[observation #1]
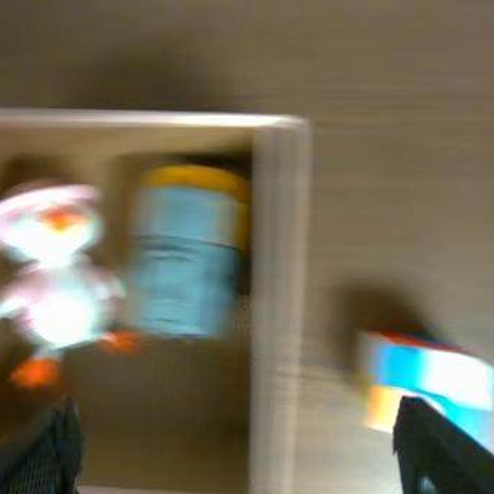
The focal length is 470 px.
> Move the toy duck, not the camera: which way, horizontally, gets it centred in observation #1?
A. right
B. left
A
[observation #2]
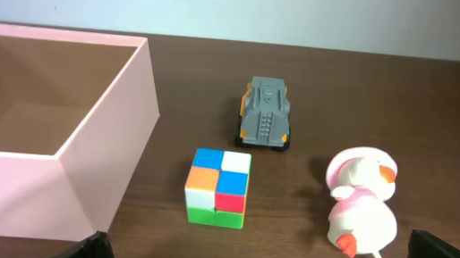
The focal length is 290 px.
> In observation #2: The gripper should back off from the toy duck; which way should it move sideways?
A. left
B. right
A
